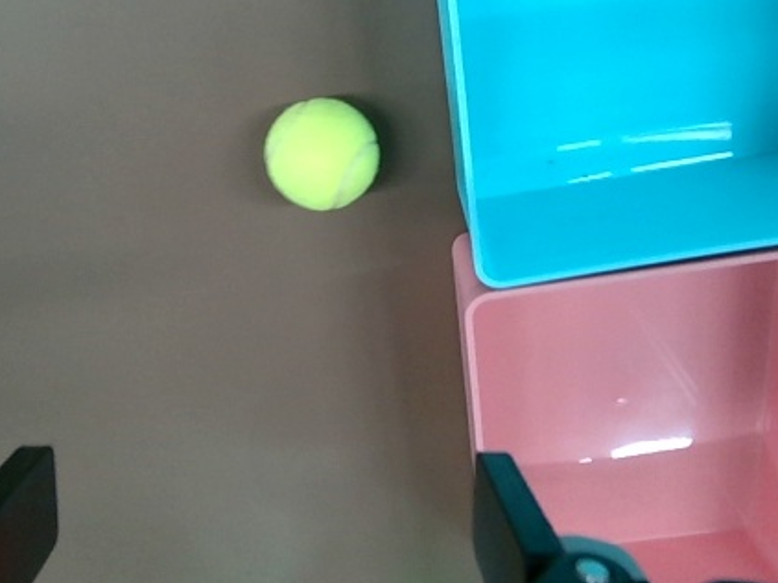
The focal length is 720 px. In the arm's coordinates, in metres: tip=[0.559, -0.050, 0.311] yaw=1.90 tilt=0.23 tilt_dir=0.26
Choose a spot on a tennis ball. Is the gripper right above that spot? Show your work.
Tennis ball: at (319, 144)
Spot straight below the gripper: (301, 154)
Offset right in the image ~ 0.010 m
Offset up in the image ~ 0.005 m
Image right, in the arm's axes = (cos(yaw), sin(yaw)) = (cos(1.90), sin(1.90)) = (-0.323, 0.946)
Image up, in the arm's axes = (-sin(yaw), cos(yaw)) = (-0.946, -0.323)
Move = offset right * image right + offset up * image up = 0.010 * (-0.323, 0.946) + 0.005 * (-0.946, -0.323) = (-0.008, 0.008) m
Target = tip + move = (0.559, -0.050) + (-0.008, 0.008) = (0.551, -0.042) m
Length of the move = sqrt((-0.008)**2 + 0.008**2) = 0.011 m
Lined up (within 0.02 m)? 0.011 < 0.02, so yes
